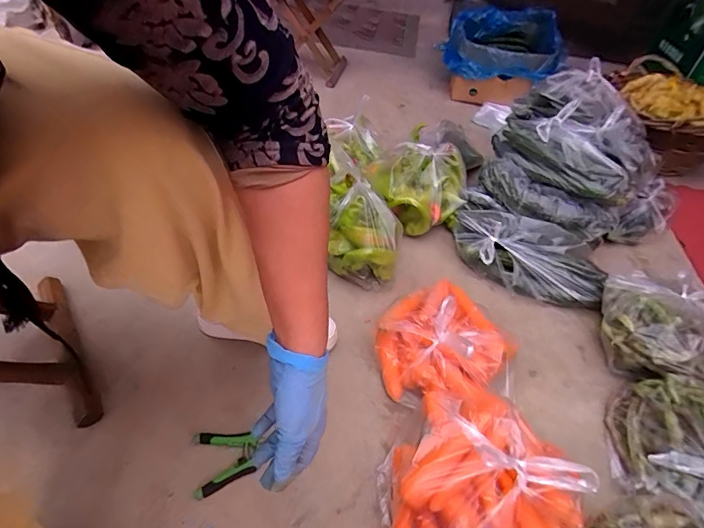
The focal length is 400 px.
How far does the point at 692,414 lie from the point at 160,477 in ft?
2.65

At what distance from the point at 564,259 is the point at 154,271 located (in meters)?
0.84

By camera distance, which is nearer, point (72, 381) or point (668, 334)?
point (72, 381)

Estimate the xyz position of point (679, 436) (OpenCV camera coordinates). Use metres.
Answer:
(0.486, 0.256, 0.588)

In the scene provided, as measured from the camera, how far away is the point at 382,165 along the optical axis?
1.09m

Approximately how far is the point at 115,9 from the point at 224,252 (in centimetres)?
22.4

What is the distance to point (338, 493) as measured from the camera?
56.4 centimetres

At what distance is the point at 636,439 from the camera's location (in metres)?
0.62

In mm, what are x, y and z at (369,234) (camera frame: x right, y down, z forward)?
(36, -59, 791)

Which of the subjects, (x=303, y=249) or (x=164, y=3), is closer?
(x=164, y=3)

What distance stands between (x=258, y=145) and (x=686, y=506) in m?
0.59

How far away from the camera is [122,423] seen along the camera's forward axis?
60.0cm

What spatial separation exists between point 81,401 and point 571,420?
2.603ft

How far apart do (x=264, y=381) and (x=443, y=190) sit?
2.209 feet

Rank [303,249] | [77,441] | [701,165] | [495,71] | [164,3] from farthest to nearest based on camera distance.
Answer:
[495,71]
[701,165]
[77,441]
[303,249]
[164,3]

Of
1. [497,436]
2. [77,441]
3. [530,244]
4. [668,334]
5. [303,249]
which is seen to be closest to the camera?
[303,249]

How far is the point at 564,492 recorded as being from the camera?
48.4 cm

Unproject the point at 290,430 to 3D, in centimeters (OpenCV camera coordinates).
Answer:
(-5.3, 14.4, 34.4)

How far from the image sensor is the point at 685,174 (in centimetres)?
151.6

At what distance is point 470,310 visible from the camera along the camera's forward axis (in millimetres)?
735

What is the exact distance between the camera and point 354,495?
56.5 cm

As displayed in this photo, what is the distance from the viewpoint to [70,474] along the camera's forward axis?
21.46 inches

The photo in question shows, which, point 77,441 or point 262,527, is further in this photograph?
point 77,441
